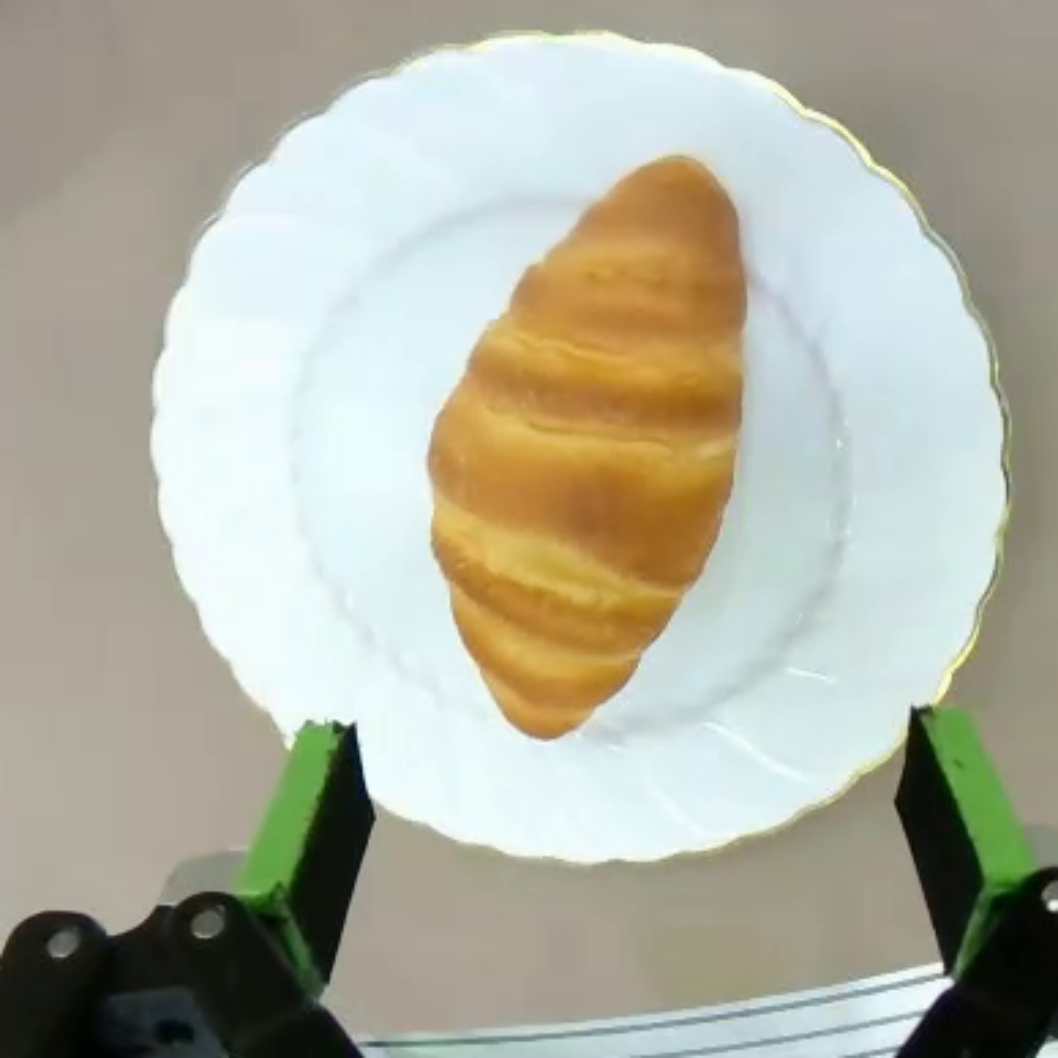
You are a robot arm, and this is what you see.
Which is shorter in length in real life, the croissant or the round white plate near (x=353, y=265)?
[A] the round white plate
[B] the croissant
B
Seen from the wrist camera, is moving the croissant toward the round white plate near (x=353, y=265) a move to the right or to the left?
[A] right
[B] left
B
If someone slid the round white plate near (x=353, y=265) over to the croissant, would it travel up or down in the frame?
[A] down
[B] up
A
